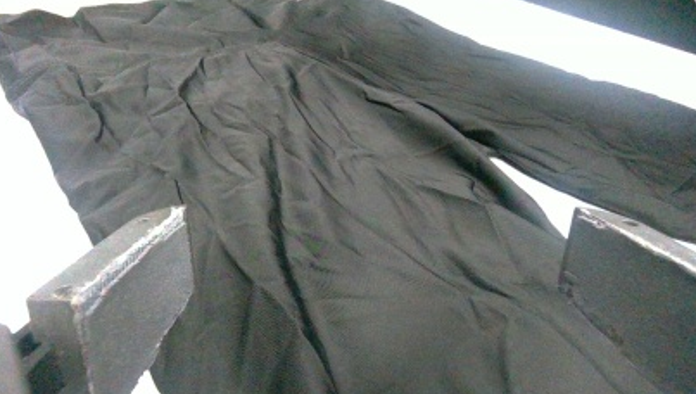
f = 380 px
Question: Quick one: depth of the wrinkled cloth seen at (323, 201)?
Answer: approx. 19.3 cm

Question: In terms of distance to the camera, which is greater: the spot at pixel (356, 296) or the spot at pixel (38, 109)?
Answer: the spot at pixel (38, 109)

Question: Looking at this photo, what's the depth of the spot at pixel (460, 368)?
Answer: approx. 14.2 cm

